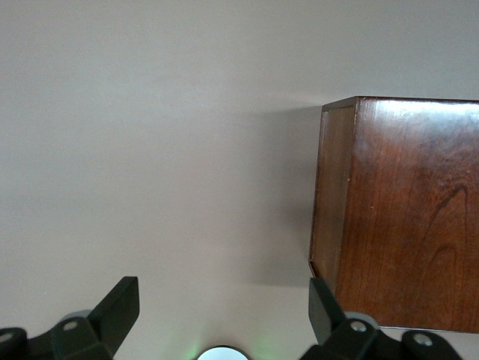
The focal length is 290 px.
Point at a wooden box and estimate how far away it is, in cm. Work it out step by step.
Position in the image: (394, 249)
Opposite edges: (394, 98), (394, 325)
Span in pixels = 325 − 98 = 227 px
Real span ≈ 33.9 cm
Distance = focal length × real span / span in pixels = 290 × 33.9 / 227 = 43.3 cm
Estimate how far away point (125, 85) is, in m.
0.603
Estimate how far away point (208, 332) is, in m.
0.706
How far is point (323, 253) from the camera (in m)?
0.525
